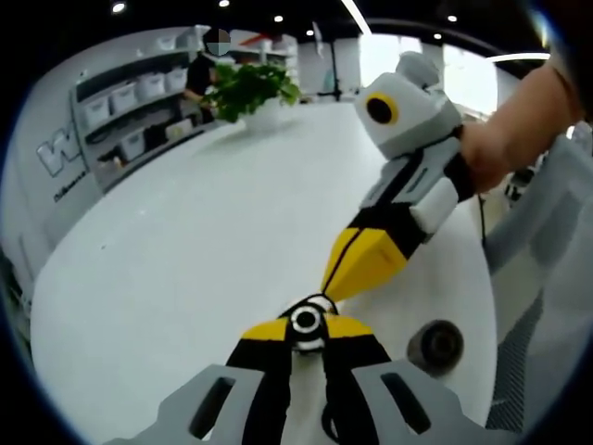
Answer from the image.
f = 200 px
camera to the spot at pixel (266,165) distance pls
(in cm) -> 39.0cm
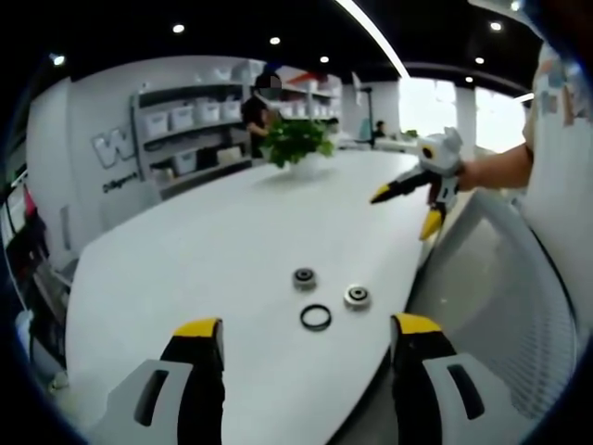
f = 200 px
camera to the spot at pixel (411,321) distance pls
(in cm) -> 8.9cm
